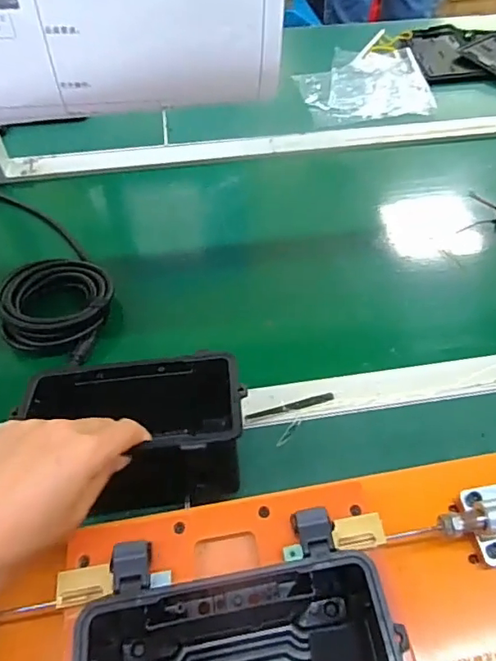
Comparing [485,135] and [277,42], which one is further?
[485,135]

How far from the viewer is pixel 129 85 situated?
0.27m

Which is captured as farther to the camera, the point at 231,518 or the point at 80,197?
the point at 80,197

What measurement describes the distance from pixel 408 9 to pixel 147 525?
1.73m

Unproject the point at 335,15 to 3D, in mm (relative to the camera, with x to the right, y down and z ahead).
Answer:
(272, -966, 1568)

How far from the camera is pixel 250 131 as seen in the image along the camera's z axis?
836 mm

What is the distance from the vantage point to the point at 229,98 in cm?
28.0

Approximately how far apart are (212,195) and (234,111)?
0.94m

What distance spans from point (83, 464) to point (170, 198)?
153.1cm

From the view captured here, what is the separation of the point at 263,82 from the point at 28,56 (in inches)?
4.53

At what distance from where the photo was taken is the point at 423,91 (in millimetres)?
835

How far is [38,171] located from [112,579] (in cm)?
62.9

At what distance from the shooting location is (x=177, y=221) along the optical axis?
5.921 ft

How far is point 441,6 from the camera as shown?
2326 millimetres

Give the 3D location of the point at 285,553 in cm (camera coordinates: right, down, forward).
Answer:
(2.4, 13.7, 31.8)

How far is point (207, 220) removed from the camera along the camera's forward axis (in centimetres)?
181.8

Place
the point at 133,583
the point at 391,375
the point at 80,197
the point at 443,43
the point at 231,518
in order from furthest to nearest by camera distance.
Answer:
the point at 80,197, the point at 443,43, the point at 391,375, the point at 231,518, the point at 133,583

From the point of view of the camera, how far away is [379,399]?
505 millimetres

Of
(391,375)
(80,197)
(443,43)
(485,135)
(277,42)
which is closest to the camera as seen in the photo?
(277,42)

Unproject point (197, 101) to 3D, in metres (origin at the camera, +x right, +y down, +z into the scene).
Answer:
(-0.027, -0.125, 0.282)

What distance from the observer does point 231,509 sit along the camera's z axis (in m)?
0.35

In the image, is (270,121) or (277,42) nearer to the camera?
(277,42)

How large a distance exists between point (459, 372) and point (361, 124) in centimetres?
48.4
